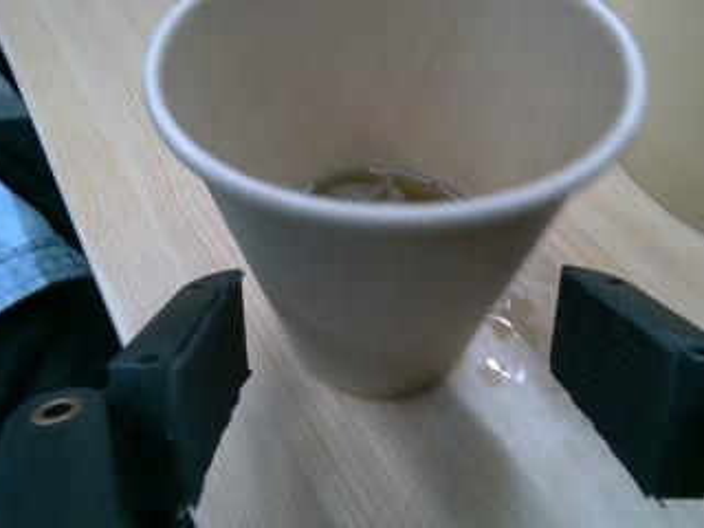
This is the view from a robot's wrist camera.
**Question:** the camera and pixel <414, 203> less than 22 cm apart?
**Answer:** yes

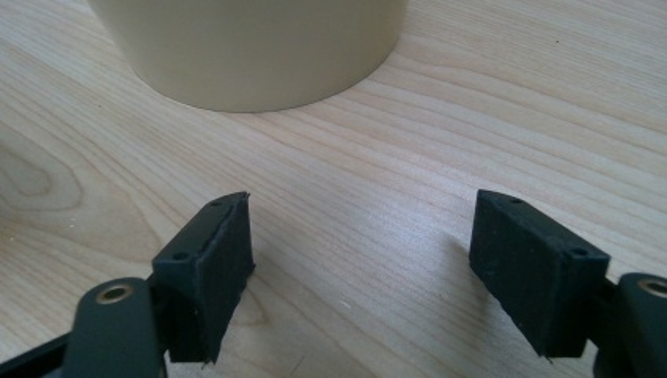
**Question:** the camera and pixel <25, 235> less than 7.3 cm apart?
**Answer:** no

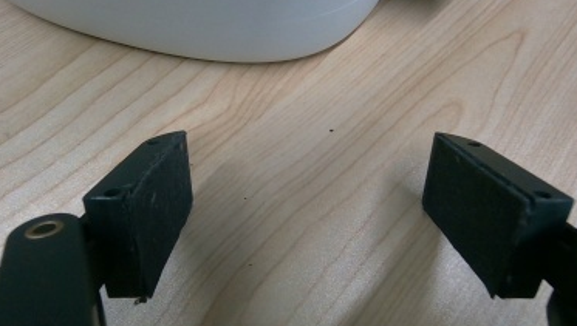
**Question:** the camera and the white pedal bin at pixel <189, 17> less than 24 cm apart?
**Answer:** yes

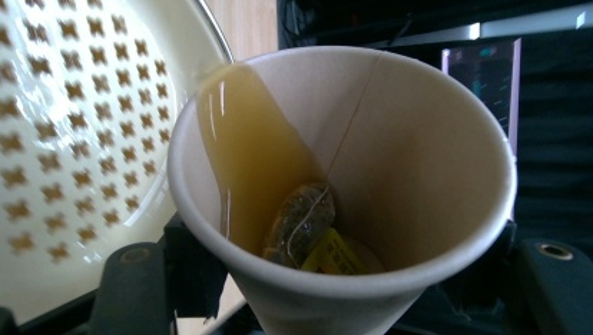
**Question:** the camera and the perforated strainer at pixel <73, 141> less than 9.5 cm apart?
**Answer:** no

